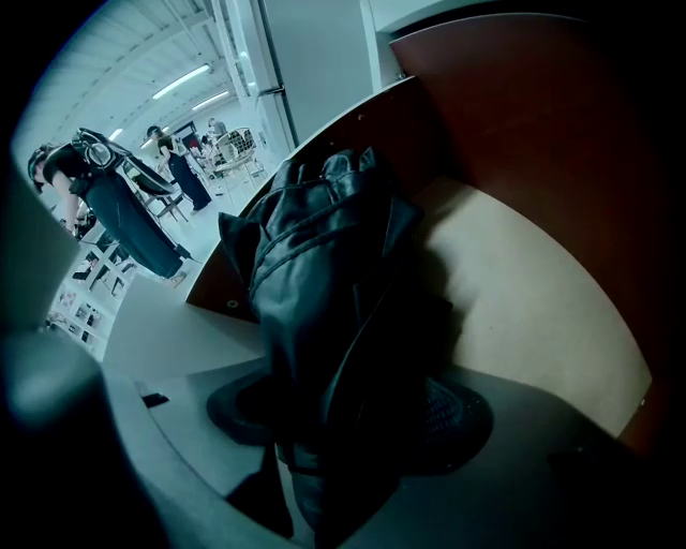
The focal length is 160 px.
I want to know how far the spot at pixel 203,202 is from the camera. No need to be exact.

About 2006 mm

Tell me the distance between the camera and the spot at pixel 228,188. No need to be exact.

About 2376 mm

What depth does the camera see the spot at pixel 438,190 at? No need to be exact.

About 137 mm

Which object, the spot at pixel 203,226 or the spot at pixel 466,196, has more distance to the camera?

The spot at pixel 203,226

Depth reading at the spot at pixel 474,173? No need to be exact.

About 105 mm

